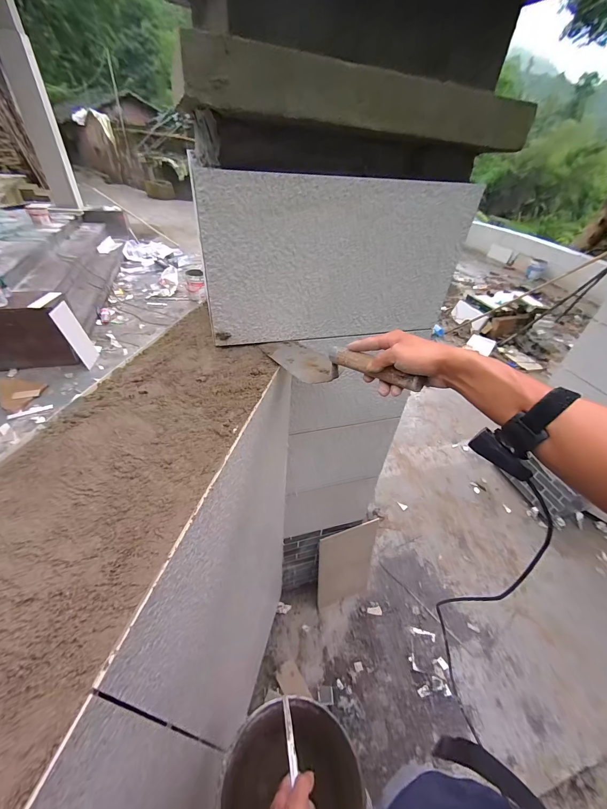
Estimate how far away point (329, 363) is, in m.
0.548
